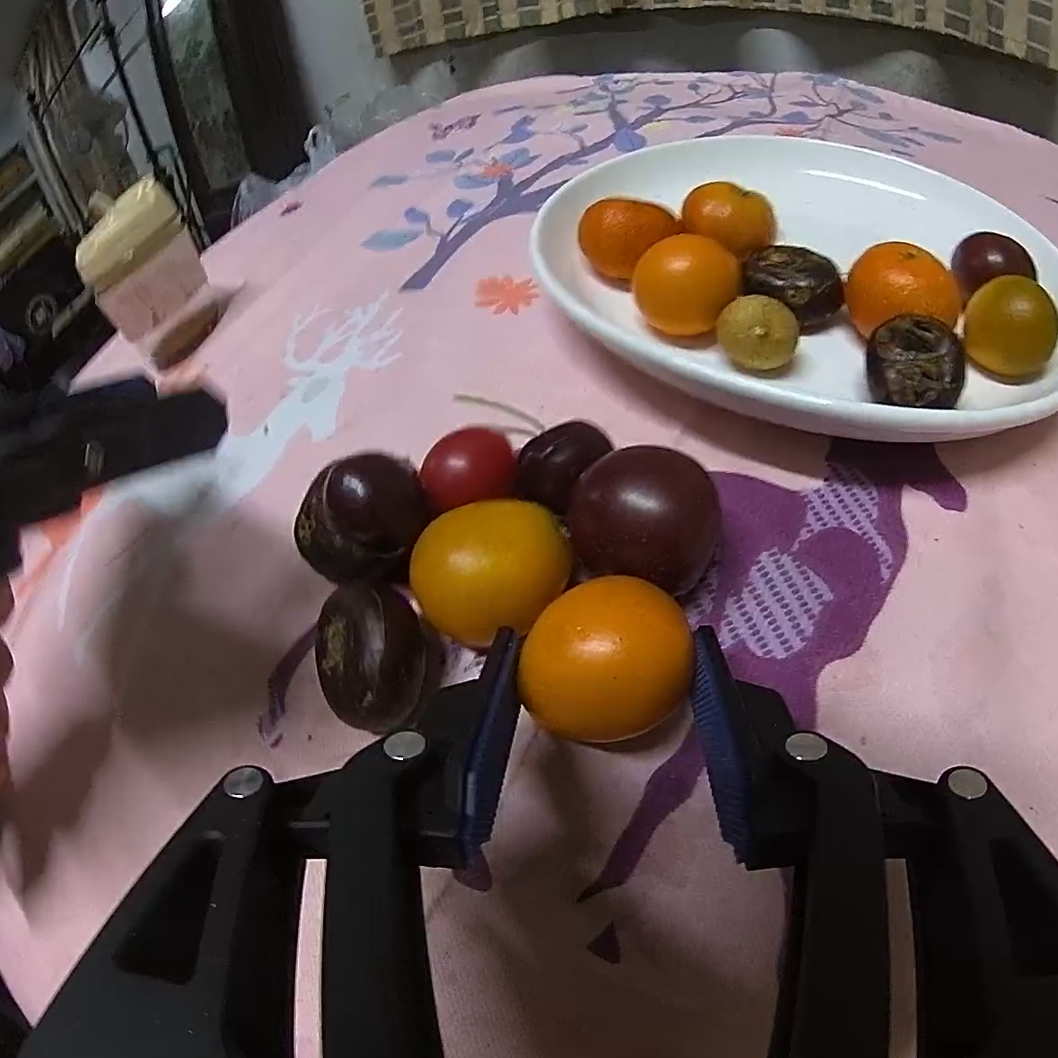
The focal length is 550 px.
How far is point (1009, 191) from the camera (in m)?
0.290
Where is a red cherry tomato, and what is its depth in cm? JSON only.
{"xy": [467, 467], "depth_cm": 15.3}
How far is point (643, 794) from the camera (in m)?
0.116
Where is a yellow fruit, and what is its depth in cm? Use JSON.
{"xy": [490, 556], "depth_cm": 12.5}
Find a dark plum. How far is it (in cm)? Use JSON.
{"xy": [645, 519], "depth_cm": 12.4}
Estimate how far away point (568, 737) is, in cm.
11.0
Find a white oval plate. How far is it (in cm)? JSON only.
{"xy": [820, 170], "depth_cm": 27.2}
